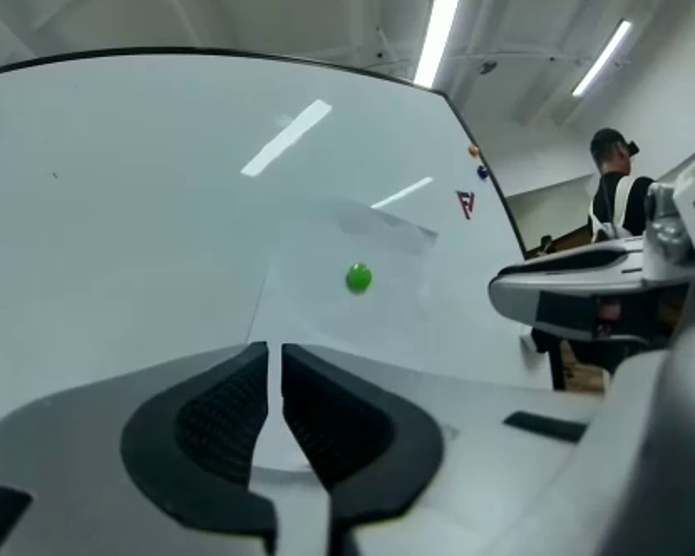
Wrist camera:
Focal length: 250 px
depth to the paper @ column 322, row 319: 28.4 cm.
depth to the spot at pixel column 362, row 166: 36.6 cm.
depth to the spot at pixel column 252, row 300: 25.1 cm.
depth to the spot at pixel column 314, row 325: 27.8 cm.
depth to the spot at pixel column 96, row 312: 17.3 cm.
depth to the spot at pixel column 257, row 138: 29.4 cm.
